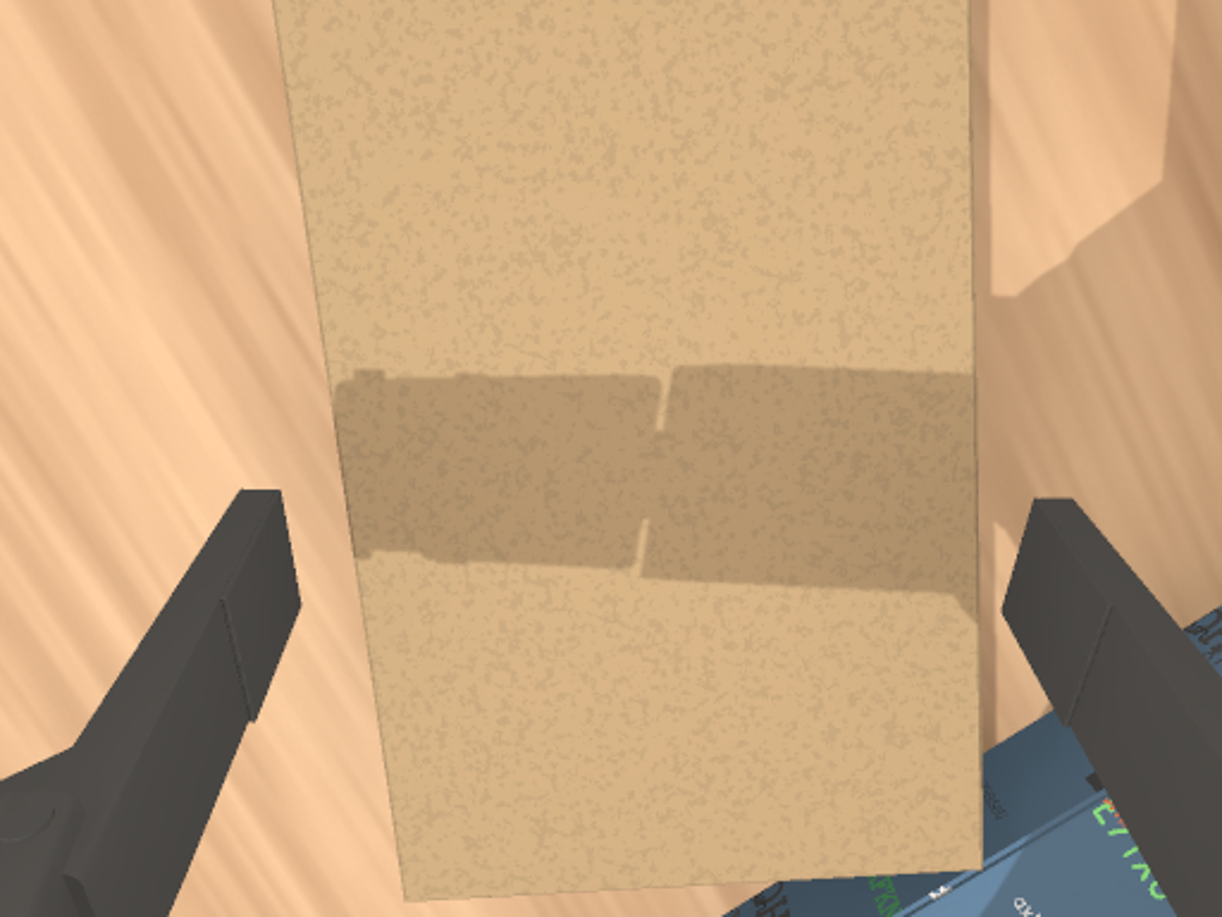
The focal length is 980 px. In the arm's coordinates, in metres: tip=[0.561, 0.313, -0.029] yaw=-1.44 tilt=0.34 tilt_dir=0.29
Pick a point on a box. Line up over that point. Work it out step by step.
Box: pixel (655, 428)
Spot straight below the gripper: (656, 521)
Error right in the picture ≈ 0.000 m
Error up in the picture ≈ 0.015 m
Picture right, in the arm's axes = (cos(yaw), sin(yaw)) = (cos(-1.44), sin(-1.44)) = (0.130, -0.991)
Picture up, in the arm's axes = (-sin(yaw), cos(yaw)) = (0.991, 0.130)
Move = error right × picture right + error up × picture up = 0.000 × (0.130, -0.991) + 0.015 × (0.991, 0.130) = (0.015, 0.002) m
New position = tip + move = (0.561, 0.313) + (0.015, 0.002) = (0.576, 0.315) m
Distance to move = √(0.015² + 0.002²) = 0.015 m
Lined up before moving (within 0.02 m)? 0.015 < 0.02, so yes
